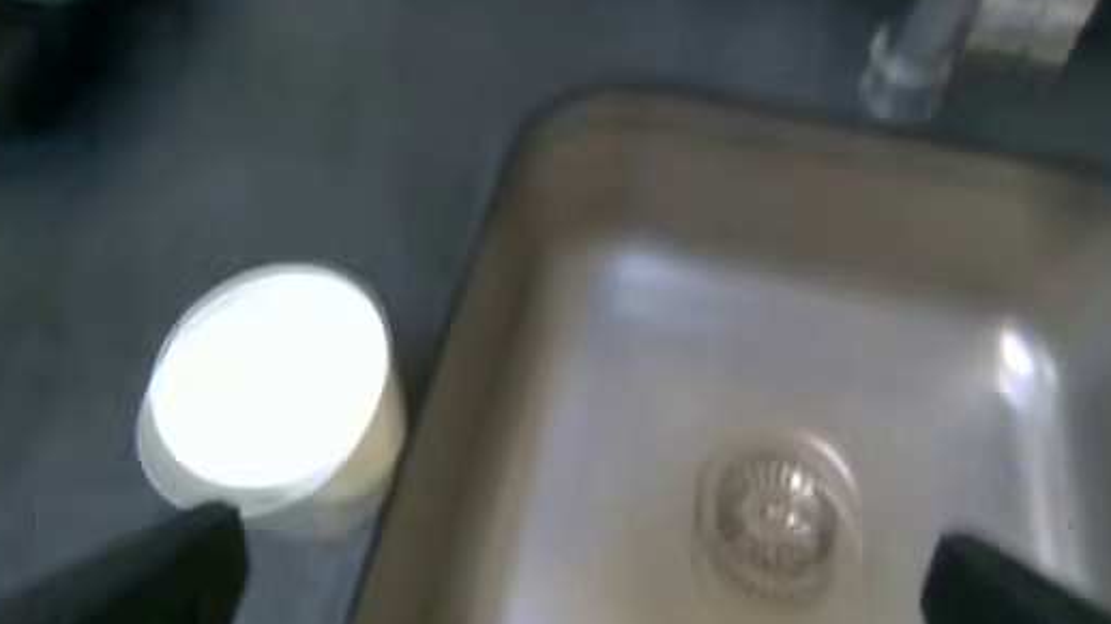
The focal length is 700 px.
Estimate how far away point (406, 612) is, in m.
0.34
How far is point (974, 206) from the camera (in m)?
0.45
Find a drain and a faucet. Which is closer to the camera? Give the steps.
Drain: pixel (766, 504), depth: about 49.3 cm
Faucet: pixel (1000, 5), depth: about 37.6 cm
Compare the depths: 37.6 < 49.3
Closer to the camera: faucet
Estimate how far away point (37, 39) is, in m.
0.38
